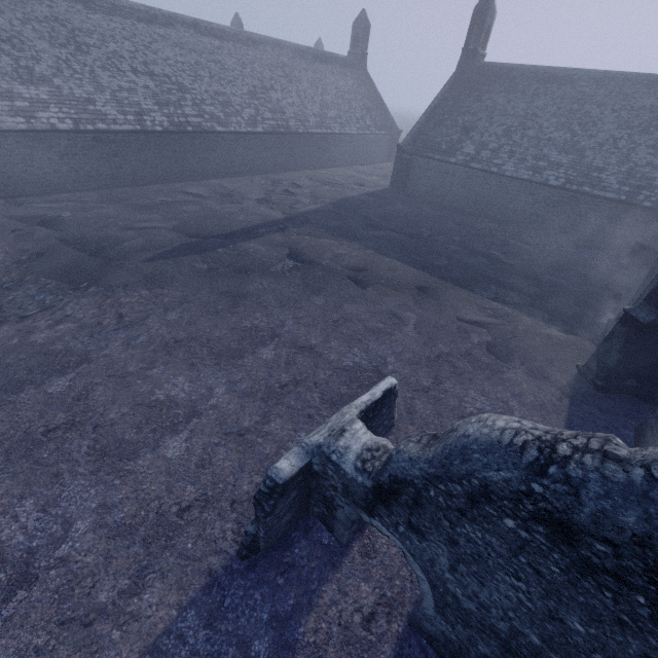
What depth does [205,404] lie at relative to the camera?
24.3 feet

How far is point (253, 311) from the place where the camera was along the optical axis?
1062 cm

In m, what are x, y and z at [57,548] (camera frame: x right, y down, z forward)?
(-4.09, 3.30, 4.95)

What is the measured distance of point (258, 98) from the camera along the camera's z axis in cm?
2566

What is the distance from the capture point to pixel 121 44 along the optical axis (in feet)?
65.3

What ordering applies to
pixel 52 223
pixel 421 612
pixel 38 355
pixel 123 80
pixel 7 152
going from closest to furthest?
1. pixel 421 612
2. pixel 38 355
3. pixel 52 223
4. pixel 7 152
5. pixel 123 80

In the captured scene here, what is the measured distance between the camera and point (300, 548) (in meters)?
5.33

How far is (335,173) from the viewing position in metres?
29.9

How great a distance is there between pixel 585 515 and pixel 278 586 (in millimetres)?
4392

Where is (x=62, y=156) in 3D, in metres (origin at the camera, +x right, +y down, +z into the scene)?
(-13.84, -8.93, 17.06)

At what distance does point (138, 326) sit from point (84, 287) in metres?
3.04

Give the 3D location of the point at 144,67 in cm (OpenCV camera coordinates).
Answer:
(-1142, -1619, 2036)

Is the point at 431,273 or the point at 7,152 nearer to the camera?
the point at 431,273

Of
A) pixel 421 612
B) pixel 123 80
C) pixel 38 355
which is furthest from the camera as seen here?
pixel 123 80

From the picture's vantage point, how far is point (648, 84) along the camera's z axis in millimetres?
20422

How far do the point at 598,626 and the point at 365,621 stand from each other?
320cm

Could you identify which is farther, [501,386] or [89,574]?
[501,386]

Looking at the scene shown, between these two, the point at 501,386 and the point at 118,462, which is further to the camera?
the point at 501,386

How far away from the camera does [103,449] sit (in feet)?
20.6

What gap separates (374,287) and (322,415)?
6763 millimetres

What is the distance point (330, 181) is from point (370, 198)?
4.98m

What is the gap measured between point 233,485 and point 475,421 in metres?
4.59

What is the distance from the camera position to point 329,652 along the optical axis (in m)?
4.38
